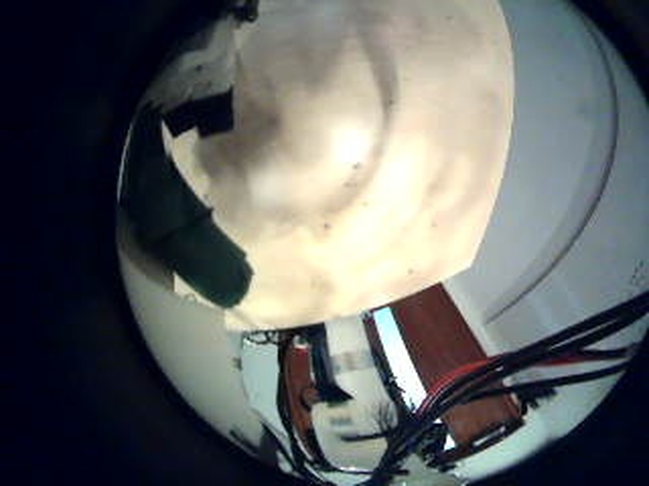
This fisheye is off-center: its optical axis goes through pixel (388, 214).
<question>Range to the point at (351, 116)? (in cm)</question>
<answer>10 centimeters.</answer>
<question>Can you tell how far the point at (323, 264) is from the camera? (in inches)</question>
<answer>7 inches, roughly.</answer>
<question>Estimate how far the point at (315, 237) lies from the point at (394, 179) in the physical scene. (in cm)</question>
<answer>~10 centimeters</answer>
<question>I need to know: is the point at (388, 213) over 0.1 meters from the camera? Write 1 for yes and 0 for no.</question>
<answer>1</answer>
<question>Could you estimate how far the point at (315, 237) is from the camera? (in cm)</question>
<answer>About 15 centimeters.</answer>
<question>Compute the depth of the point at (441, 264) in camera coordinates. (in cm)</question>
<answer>About 27 centimeters.</answer>
